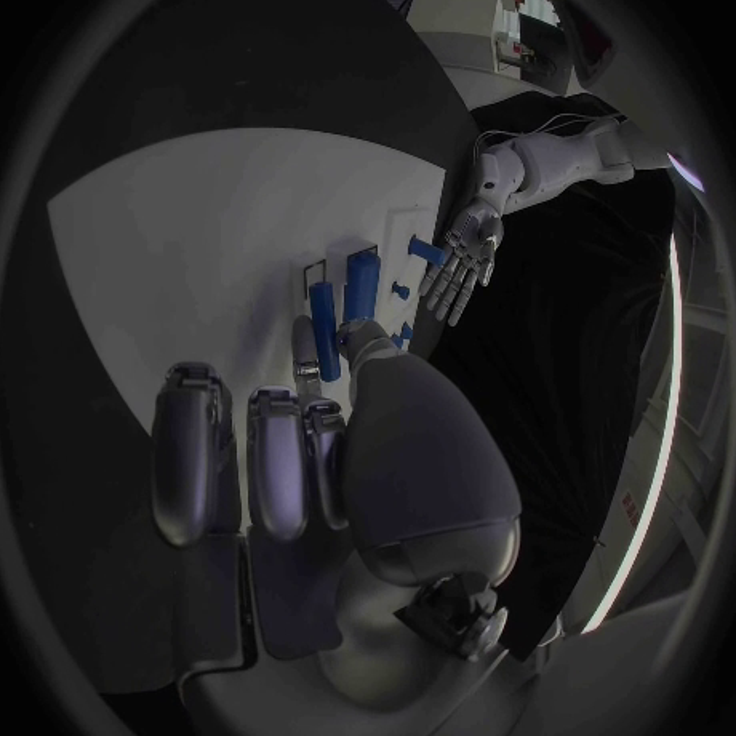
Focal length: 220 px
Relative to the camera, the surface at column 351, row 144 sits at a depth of 127 mm.
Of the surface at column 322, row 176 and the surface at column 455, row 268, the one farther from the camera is the surface at column 455, row 268.
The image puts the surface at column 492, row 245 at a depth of 305 mm.
